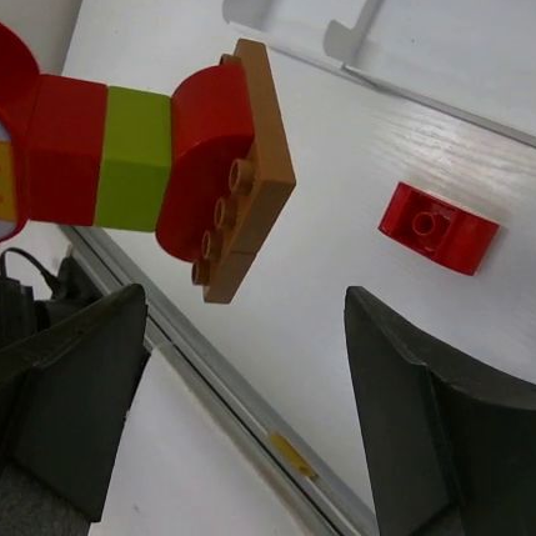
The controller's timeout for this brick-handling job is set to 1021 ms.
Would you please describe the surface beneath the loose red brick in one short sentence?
It is lying on a white surface with a faint wood-like grain.

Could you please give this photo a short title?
Colourful toy bricks near a gripper

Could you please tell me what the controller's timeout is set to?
1021 ms

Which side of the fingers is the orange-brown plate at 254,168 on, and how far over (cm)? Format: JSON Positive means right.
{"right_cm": 0.4}

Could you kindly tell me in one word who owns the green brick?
Unknown

